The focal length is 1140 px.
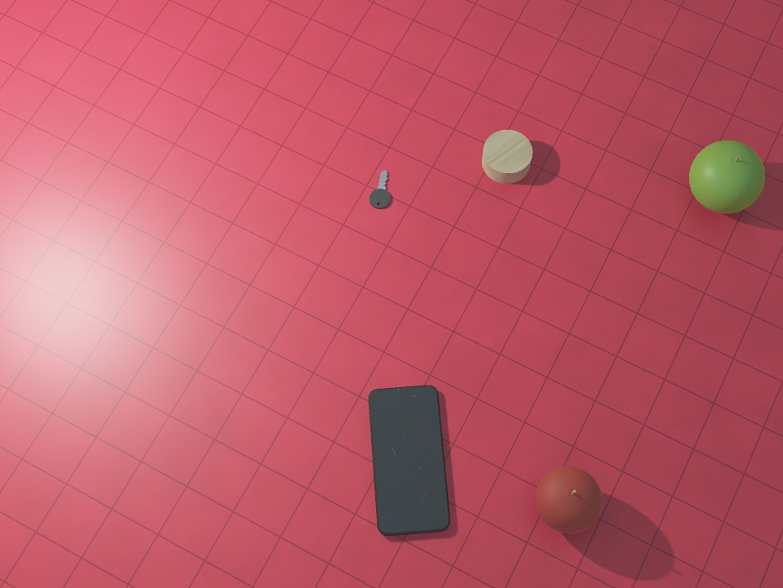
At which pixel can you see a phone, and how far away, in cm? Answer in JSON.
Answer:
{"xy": [408, 461], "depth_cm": 112.3}

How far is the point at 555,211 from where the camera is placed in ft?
4.035

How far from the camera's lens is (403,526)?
1100mm

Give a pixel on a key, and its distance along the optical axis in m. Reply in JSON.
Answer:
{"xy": [380, 193], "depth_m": 1.237}

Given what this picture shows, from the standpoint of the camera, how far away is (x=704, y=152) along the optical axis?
3.912 feet

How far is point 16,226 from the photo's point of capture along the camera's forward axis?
123.0 centimetres

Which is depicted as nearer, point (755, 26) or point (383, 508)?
point (383, 508)

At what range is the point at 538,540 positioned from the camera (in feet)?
3.614

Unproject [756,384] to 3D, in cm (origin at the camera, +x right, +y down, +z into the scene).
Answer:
(37.0, 9.1, 115.7)

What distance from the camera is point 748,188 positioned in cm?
117.1

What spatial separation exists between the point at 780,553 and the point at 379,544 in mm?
384

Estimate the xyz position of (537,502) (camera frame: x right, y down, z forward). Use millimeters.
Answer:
(138, 197, 1079)

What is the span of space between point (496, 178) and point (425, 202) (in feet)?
0.268

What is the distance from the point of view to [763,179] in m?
1.185

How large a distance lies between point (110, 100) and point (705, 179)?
658 millimetres

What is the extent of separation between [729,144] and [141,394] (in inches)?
25.86

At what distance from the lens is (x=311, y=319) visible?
118.8 centimetres

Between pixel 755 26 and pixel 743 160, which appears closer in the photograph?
pixel 743 160

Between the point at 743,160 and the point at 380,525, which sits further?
the point at 743,160
